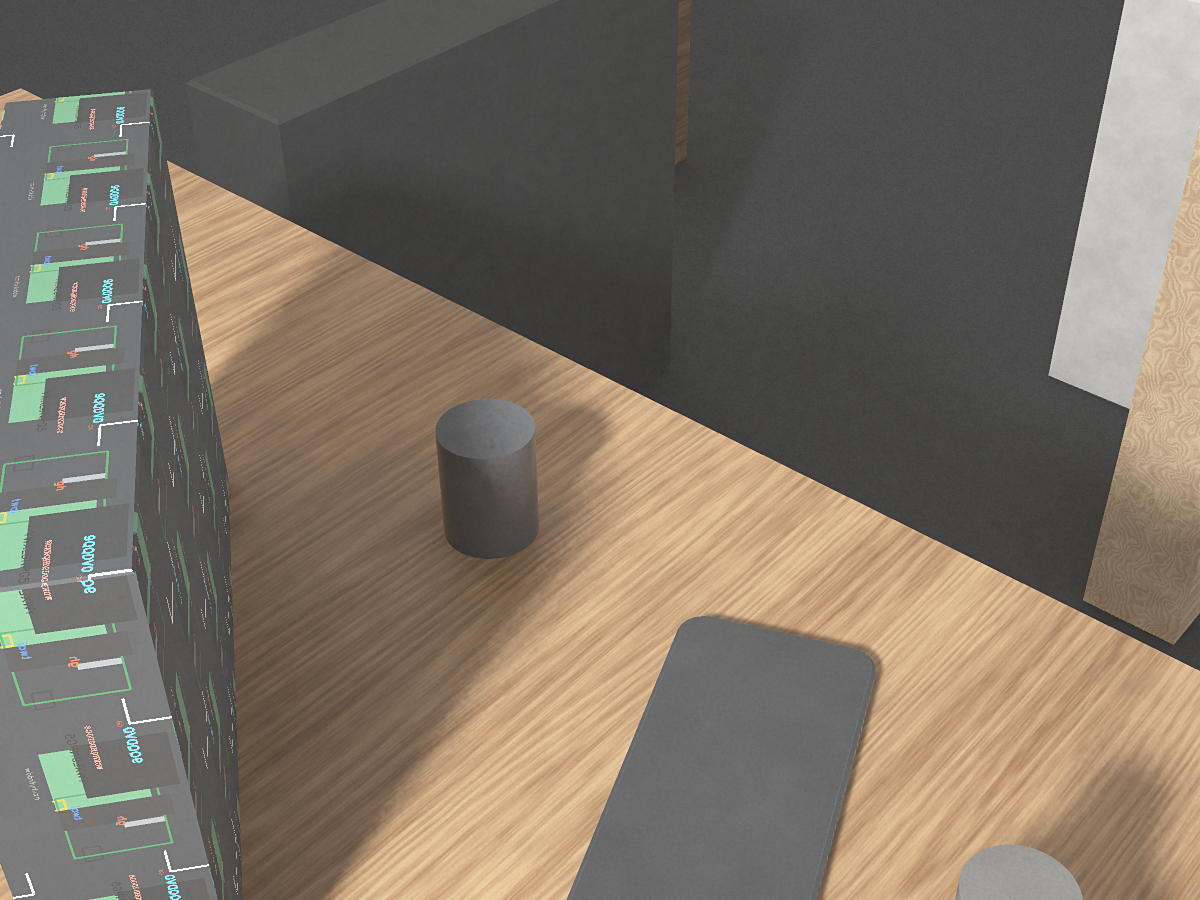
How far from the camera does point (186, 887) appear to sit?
0.448m

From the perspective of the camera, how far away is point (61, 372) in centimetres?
44.1

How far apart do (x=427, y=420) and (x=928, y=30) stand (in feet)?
9.468

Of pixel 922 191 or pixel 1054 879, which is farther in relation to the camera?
pixel 922 191

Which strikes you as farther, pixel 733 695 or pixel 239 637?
pixel 239 637

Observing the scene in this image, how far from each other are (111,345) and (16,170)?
12.1 cm

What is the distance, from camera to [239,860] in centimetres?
52.9

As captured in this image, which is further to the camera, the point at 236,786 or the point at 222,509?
the point at 222,509

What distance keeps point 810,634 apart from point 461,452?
0.155 m

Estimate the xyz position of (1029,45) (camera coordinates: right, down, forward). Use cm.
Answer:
(89.5, -84.3, 330.4)

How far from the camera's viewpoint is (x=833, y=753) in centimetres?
56.1

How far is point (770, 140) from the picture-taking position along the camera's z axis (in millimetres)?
2972

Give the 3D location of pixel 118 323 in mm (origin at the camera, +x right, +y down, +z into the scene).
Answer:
(-140, -37, 461)

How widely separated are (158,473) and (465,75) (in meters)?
1.408

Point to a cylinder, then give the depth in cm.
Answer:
[488, 478], 63.0 cm

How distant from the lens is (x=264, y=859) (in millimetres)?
536

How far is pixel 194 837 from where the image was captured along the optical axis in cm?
43.6

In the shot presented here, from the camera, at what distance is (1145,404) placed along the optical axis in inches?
69.95
